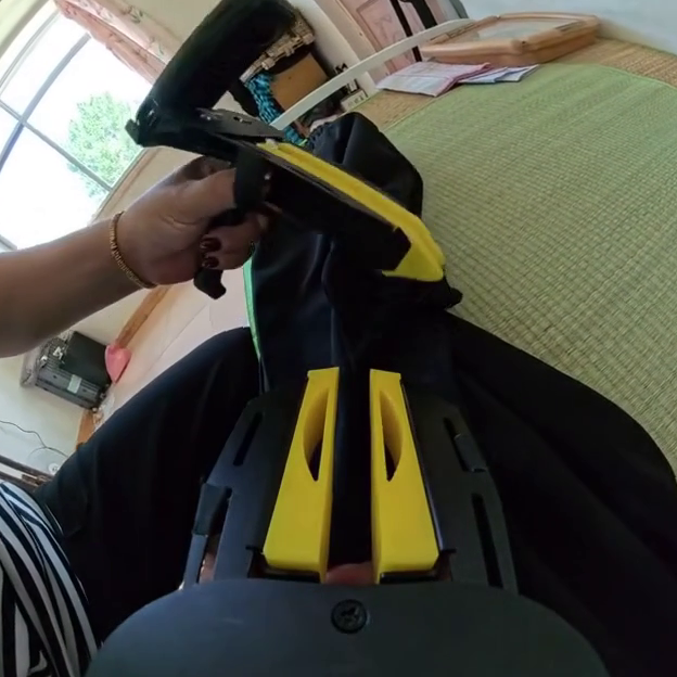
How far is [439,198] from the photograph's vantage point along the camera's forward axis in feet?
0.939

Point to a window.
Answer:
(43,147)

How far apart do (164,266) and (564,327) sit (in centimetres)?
25.8

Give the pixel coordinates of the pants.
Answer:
[585,547]

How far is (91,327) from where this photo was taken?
2593 millimetres

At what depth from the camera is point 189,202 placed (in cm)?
14.9

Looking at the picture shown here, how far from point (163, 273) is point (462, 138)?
0.373 metres

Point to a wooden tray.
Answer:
[510, 36]

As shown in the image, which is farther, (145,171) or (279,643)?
(145,171)

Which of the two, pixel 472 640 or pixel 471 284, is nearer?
pixel 472 640

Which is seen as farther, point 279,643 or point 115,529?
point 115,529

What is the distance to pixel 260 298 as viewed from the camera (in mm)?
294

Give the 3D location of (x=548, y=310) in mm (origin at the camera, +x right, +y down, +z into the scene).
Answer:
(135, -22, 169)

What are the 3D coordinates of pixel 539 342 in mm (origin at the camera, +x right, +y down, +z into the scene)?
(124, -1, 164)

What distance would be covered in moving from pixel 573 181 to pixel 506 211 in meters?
0.074

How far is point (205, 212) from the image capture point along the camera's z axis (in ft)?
0.499

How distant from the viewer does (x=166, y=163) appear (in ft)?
6.878

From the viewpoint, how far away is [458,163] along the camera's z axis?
0.991 ft

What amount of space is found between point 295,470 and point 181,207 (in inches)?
6.05

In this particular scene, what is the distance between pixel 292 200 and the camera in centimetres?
14.2
